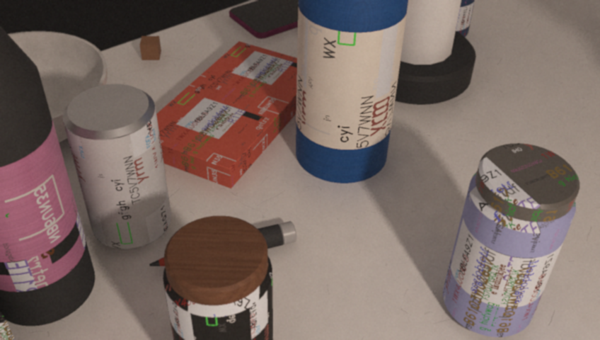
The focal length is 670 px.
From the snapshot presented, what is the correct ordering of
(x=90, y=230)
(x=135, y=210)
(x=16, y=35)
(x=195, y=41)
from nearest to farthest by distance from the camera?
1. (x=135, y=210)
2. (x=90, y=230)
3. (x=16, y=35)
4. (x=195, y=41)

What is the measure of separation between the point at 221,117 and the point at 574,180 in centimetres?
33.9

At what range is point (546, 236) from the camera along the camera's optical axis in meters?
0.416

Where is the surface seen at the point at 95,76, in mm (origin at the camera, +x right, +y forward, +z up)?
(-207, 679, 94)

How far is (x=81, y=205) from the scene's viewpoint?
0.585m

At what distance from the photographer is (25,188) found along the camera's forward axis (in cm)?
41.4

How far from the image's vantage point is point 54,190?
1.429 ft

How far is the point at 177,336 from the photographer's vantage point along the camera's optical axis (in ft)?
1.354

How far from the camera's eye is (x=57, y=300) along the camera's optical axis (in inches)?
19.02

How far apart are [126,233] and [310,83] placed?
0.631 ft

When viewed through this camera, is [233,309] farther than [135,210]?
No

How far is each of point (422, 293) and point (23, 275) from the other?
29.0 centimetres

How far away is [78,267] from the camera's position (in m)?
0.487

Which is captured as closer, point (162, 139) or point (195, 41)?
point (162, 139)

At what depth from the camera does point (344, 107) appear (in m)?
0.557

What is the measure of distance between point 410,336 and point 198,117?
0.291 metres

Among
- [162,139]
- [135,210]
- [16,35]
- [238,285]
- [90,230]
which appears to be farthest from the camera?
[16,35]

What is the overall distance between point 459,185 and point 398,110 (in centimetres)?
12.3

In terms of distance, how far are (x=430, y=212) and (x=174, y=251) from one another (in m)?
0.272

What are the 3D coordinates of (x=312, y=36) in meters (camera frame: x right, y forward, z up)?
(0.010, 0.530, 0.105)

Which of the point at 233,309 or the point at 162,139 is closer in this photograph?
the point at 233,309

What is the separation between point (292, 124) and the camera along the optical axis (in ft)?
2.226

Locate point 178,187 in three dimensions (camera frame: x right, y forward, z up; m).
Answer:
(-0.109, 0.605, -0.016)
